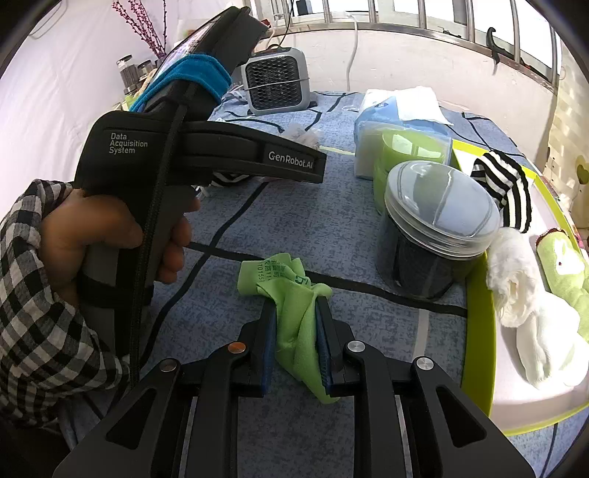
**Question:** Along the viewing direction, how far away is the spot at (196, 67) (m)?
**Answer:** Approx. 0.063 m.

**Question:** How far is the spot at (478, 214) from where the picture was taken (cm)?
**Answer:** Approx. 8.5 cm.

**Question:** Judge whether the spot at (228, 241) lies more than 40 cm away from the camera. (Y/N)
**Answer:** N.

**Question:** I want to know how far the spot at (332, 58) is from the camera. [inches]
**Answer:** Approx. 19.4 in.

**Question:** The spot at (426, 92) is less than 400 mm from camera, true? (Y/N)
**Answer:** Y.

